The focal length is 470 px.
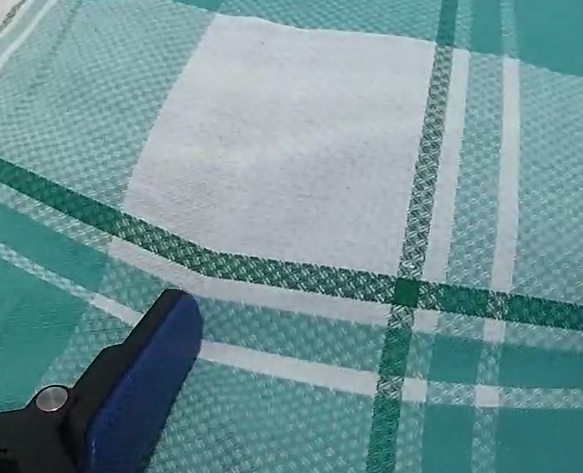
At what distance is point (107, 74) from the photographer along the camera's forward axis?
12.9cm

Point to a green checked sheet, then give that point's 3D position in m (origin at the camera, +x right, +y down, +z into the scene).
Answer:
(279,133), at (-0.003, -0.025, 0.115)

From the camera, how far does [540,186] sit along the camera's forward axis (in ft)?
0.339

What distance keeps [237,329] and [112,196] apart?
4.4 centimetres

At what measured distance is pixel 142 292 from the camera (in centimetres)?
9.9

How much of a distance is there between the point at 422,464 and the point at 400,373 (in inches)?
0.76

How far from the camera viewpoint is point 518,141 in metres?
0.110

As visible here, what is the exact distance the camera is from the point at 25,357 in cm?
9.2

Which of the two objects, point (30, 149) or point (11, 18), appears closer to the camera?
point (30, 149)

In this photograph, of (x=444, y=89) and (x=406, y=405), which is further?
(x=444, y=89)

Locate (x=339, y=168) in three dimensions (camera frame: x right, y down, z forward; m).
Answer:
(0.011, -0.016, 0.108)

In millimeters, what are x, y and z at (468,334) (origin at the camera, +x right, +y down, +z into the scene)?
(35, 21, 91)

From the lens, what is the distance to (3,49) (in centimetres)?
14.2

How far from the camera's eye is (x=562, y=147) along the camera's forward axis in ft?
0.356

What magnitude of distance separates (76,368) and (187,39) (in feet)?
0.323

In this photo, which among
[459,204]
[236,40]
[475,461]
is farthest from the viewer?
[236,40]

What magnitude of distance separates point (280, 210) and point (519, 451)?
7.2cm

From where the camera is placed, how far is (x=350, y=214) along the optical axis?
103 millimetres
